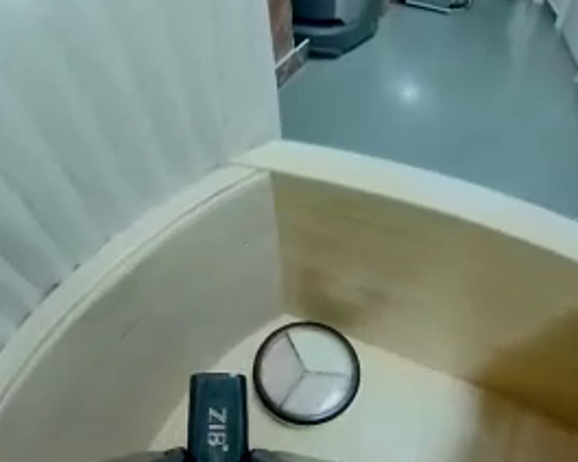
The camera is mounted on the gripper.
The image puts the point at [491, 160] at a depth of 0.99 meters.
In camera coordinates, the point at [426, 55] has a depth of 1.36 meters.
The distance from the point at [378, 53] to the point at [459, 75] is 0.33 meters.
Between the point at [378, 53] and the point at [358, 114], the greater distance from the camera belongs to the point at [378, 53].
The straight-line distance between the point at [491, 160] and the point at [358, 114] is 0.44 meters.
